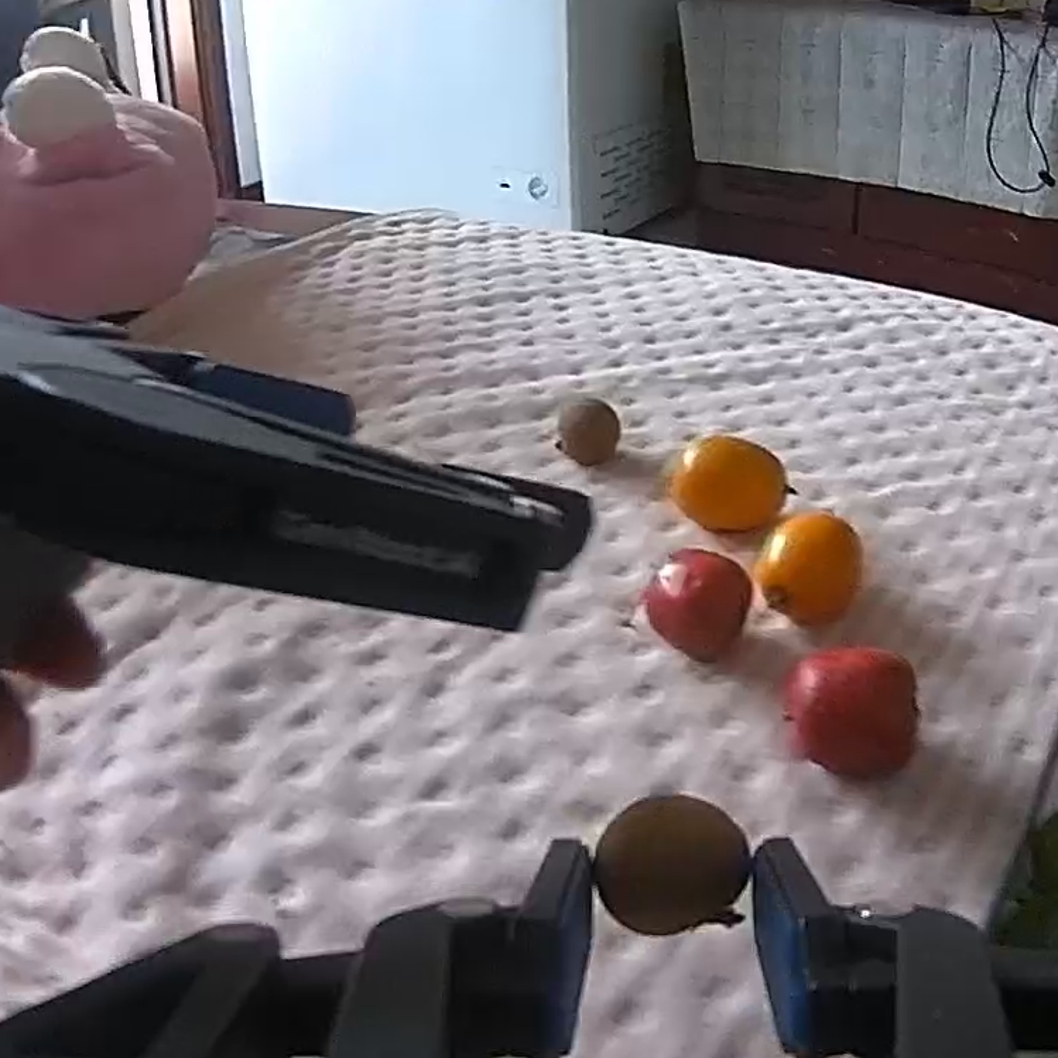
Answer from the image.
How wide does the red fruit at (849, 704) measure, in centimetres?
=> about 3.3 centimetres
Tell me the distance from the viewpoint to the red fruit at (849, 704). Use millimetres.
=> about 254 millimetres
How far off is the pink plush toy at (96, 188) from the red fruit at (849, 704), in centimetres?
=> about 45.9 centimetres
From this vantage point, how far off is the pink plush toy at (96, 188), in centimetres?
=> about 45.2 centimetres
